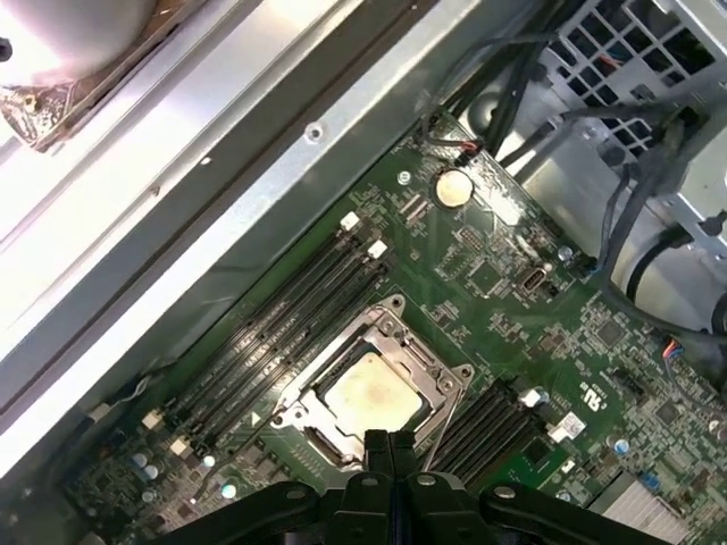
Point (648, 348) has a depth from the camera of 10 inches.
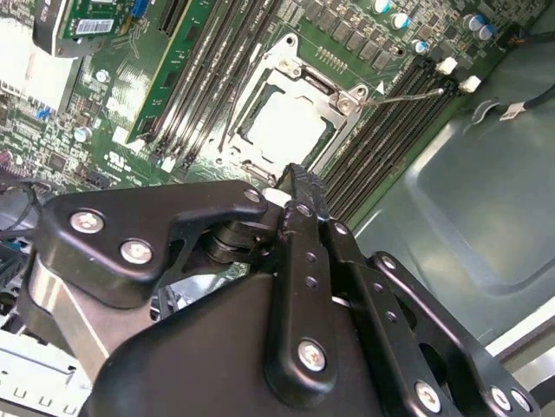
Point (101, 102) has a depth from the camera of 9 inches.
